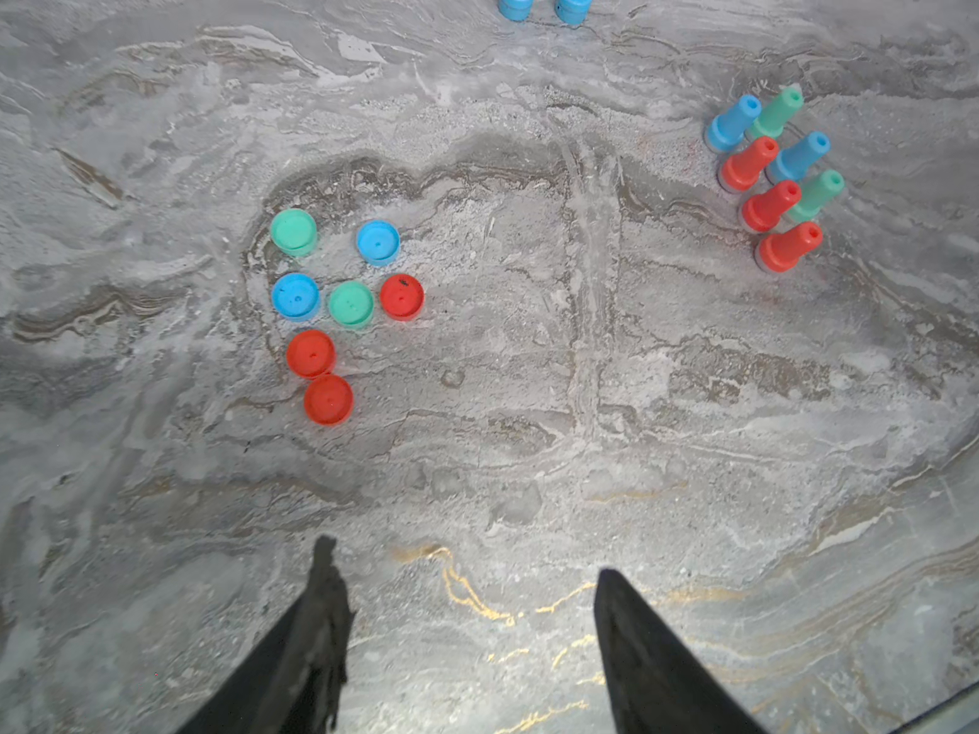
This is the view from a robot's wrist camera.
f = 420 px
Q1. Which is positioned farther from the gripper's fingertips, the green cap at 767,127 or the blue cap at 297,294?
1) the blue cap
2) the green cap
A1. 2

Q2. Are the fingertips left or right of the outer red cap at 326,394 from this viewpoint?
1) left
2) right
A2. 2

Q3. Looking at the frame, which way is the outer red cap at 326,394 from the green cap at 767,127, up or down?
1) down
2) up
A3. 1

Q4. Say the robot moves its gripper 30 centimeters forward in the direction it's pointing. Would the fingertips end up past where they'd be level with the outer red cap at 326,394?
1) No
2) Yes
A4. 2

